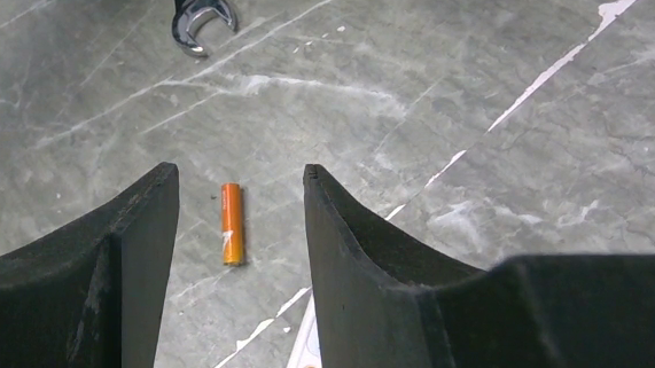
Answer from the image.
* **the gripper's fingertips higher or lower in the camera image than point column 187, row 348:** higher
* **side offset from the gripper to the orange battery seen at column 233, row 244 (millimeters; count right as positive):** -7
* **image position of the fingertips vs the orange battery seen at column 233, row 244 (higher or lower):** higher
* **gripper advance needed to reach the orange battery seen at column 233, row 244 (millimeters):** 31
